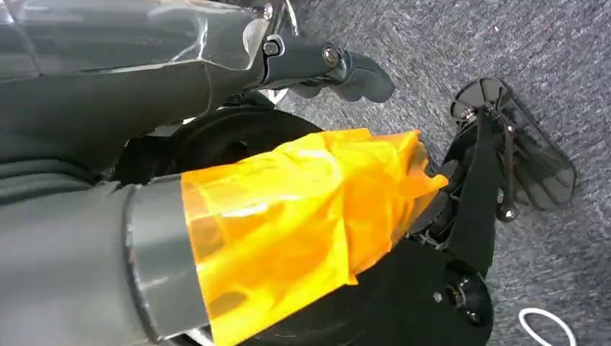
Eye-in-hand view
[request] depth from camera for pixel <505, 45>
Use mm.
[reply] Pixel <505, 45> sits about 504 millimeters away.
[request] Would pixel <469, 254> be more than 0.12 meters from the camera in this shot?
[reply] yes
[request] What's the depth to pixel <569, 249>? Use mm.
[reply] Close to 515 millimeters.
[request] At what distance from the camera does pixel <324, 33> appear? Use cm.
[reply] Close to 78.0 centimeters.
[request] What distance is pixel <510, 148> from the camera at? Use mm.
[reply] Maybe 447 millimeters.
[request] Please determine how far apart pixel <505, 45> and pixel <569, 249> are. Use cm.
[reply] roughly 35.6 centimeters
